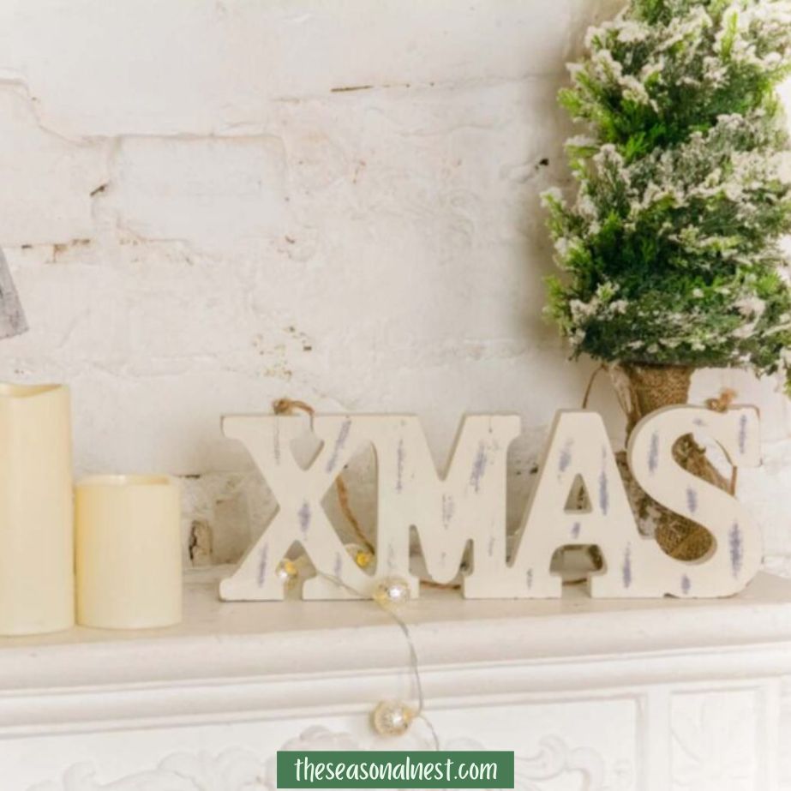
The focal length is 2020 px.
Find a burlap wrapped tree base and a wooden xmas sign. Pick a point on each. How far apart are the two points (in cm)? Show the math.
Burlap wrapped tree base: at (686, 453), depth: about 151.2 cm
Wooden xmas sign: at (486, 505), depth: about 144.6 cm
Gap in the image plane: about 15.7 cm
Depth gap = 151.2 - 144.6 = 6.6 cm
Distance = sqrt(gap in the image plane^2 + depth gap^2) = sqrt(15.7^2 + 6.6^2) = 17.0 cm
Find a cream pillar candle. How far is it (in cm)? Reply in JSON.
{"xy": [128, 552], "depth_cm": 137.4}
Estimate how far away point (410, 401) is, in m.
1.602
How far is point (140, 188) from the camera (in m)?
1.550
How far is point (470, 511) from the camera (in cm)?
144.5
